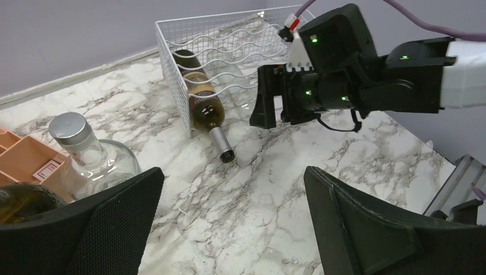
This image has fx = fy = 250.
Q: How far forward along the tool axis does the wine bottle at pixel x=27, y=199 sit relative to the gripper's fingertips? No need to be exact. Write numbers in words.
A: One inch
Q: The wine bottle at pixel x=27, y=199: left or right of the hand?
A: Left
